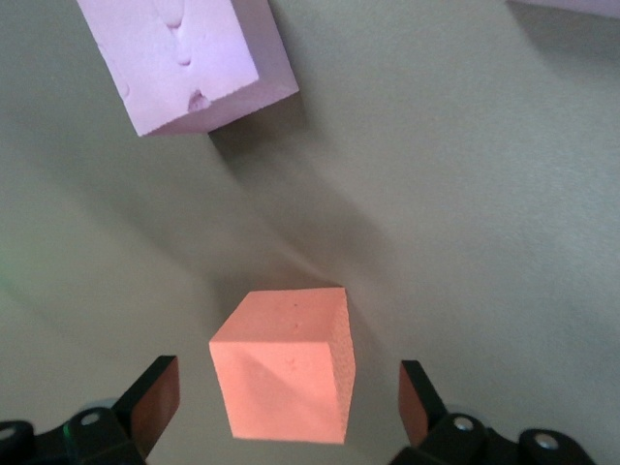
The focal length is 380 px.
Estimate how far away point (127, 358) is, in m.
0.278
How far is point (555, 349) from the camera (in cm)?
20.7
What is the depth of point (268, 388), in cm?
17.7
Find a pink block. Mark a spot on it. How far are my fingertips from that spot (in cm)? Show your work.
Where the fingertips would meet: pixel (289, 378), depth ≈ 16.4 cm
Pink block: pixel (283, 349), depth ≈ 17.0 cm
Ahead = object depth - fingertip depth = 17.0 - 16.4 = 0.6 cm
Right of the fingertips ≈ -0.3 cm
Down from the fingertips ≈ -1.1 cm
Straight-line distance = sqrt(ahead^2 + right^2 + down^2) = sqrt(0.6^2 + (-0.3)^2 + (-1.1)^2) = 1.3 cm
